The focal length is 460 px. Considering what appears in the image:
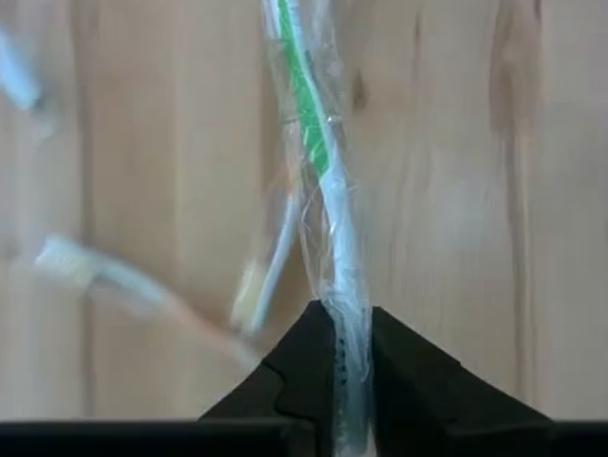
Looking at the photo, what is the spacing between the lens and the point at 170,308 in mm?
228

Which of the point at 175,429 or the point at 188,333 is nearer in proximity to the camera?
the point at 175,429

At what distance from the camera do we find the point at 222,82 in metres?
0.23

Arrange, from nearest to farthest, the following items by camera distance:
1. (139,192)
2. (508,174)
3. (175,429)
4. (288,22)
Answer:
(175,429) < (288,22) < (508,174) < (139,192)

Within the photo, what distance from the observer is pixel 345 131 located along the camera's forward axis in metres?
0.22

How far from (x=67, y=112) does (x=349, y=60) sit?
0.482ft

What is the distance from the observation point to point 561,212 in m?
0.21

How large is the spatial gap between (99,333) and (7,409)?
0.07m

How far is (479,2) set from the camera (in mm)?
220

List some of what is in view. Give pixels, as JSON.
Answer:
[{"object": "wrapped green-and-white toothbrush", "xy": [315, 154]}]

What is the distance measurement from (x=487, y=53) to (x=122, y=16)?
0.18m

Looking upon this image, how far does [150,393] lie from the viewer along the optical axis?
228 mm

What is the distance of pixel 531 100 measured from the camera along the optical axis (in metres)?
0.21

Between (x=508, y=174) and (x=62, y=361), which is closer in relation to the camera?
(x=508, y=174)

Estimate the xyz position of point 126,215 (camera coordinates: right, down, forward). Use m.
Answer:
(-0.090, -0.006, 0.235)

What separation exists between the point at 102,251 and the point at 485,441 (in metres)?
0.22

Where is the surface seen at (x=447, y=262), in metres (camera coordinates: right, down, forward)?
(0.067, 0.016, 0.215)

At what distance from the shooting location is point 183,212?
9.11 inches
